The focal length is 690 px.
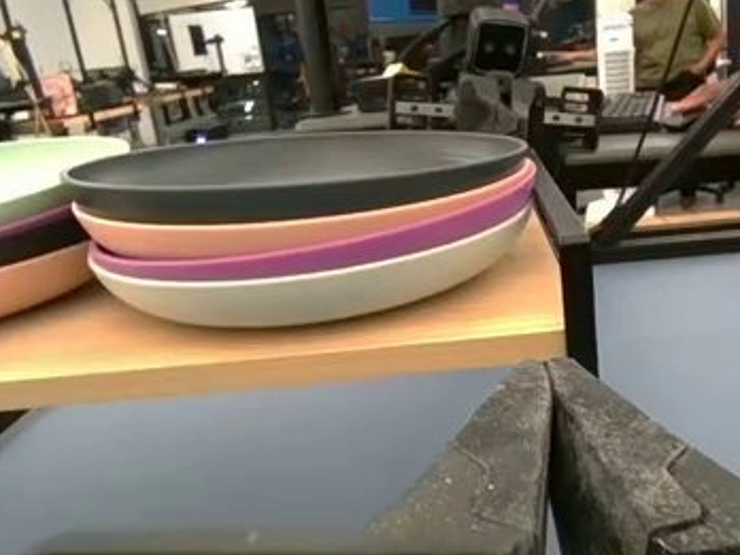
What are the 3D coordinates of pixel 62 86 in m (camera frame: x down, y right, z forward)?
(-1.035, -1.630, 4.030)

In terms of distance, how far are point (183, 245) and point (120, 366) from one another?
0.050 meters

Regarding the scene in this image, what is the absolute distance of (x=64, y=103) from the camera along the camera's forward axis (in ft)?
13.163

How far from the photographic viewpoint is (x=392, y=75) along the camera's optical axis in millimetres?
574

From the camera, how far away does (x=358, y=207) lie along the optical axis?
23.8cm

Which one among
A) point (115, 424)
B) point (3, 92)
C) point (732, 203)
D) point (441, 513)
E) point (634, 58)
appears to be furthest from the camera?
point (3, 92)

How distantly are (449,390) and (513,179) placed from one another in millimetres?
262

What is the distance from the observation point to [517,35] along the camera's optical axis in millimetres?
572

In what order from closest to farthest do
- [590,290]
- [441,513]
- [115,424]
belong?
[441,513] < [590,290] < [115,424]

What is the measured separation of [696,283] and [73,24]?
465.1 centimetres

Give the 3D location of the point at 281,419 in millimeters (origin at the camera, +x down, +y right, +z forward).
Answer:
(100, -59, 499)

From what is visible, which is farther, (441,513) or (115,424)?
(115,424)

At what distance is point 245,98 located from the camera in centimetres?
455.1

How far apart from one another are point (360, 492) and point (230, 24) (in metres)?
4.470

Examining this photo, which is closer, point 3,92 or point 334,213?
point 334,213

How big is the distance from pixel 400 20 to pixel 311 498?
3.201 ft

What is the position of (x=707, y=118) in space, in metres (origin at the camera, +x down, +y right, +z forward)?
(-0.172, 0.360, 0.688)

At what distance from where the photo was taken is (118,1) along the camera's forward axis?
4607 mm

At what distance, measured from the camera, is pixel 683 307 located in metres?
0.576

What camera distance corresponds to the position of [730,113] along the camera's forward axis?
678mm

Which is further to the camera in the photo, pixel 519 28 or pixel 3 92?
pixel 3 92

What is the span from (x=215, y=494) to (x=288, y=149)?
0.209 m

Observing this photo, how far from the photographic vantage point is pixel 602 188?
1.031m
